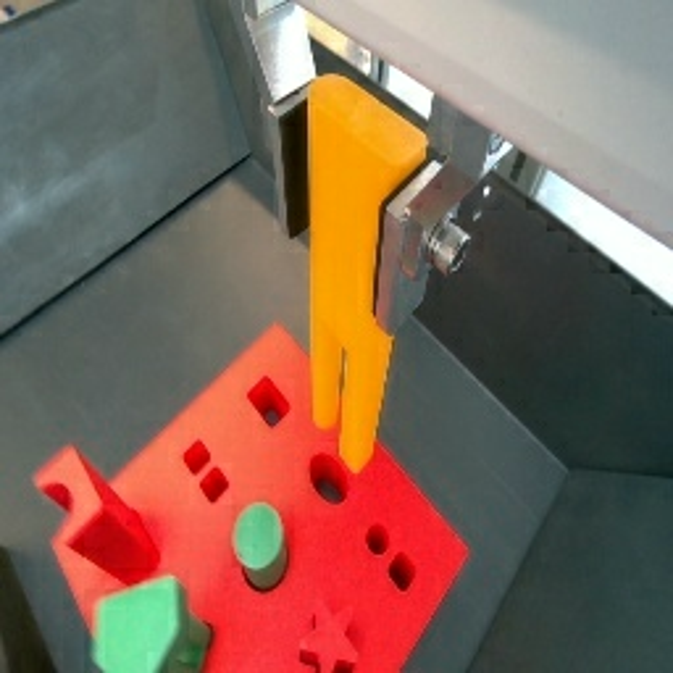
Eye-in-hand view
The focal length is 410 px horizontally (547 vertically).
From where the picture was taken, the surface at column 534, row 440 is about 0.41 m away.
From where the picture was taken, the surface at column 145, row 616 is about 0.20 m away.
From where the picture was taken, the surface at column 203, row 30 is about 0.53 m away.
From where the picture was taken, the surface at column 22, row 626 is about 0.31 m away.
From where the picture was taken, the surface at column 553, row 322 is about 0.36 m away.
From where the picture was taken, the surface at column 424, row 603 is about 0.30 m away.
